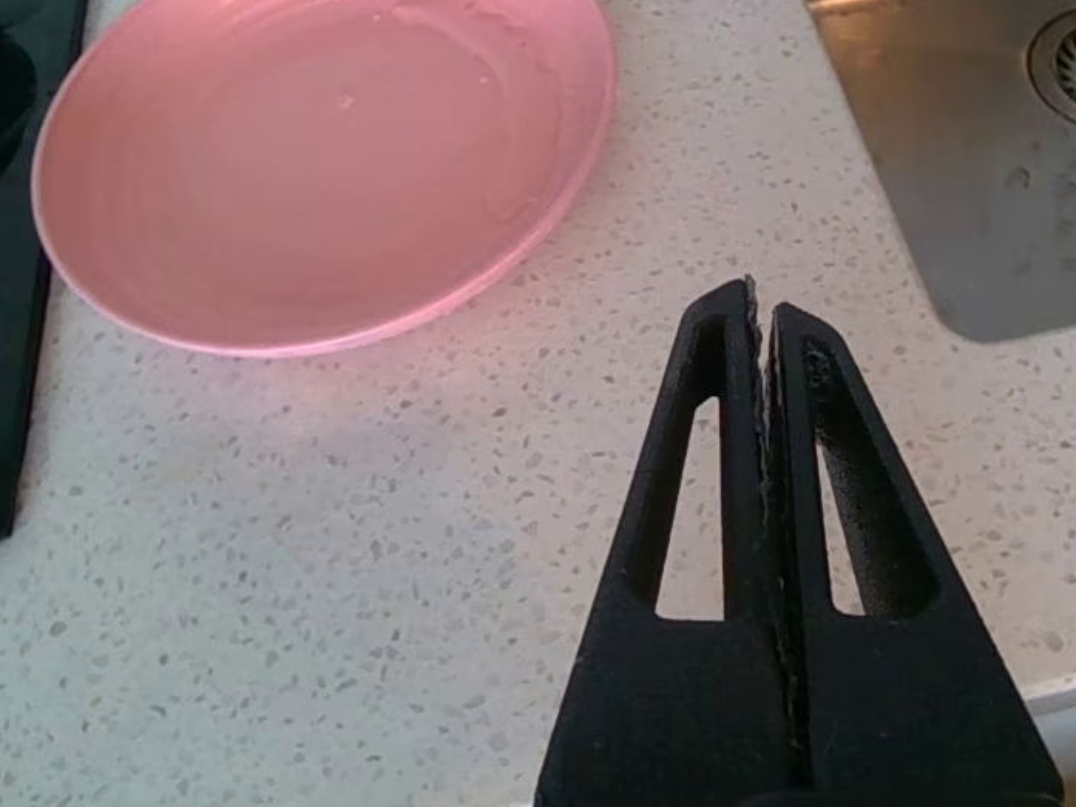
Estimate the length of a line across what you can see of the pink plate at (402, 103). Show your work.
Physical size ≈ 19.8 cm
Edges: (43, 243), (606, 25)
Size in the image = sqrt((606 - 43)^2 + (243 - 25)^2) = 604 px
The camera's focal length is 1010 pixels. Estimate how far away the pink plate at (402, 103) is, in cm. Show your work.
Depth = focal length * physical size / size in the image = 1010 * 19.8 / 604 = 33.1 cm
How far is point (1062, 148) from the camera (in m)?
0.598
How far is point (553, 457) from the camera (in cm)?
29.8
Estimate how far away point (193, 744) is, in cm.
26.6
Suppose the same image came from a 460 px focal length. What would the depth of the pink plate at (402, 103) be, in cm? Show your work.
Depth = focal length * physical size / size in the image = 460 * 19.8 / 604 = 15.1 cm
